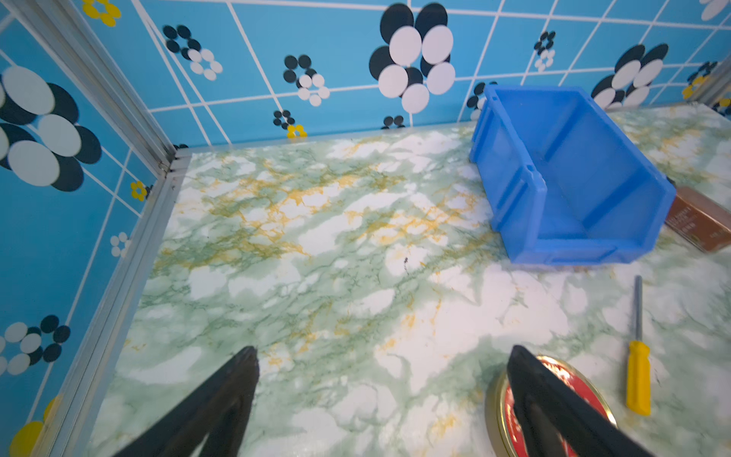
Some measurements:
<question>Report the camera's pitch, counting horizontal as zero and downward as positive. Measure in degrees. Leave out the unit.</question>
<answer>56</answer>
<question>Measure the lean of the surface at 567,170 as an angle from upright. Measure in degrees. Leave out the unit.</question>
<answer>4</answer>
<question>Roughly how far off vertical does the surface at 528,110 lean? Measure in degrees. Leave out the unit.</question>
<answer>1</answer>
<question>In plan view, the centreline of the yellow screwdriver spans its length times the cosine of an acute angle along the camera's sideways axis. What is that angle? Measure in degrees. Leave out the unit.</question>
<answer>71</answer>
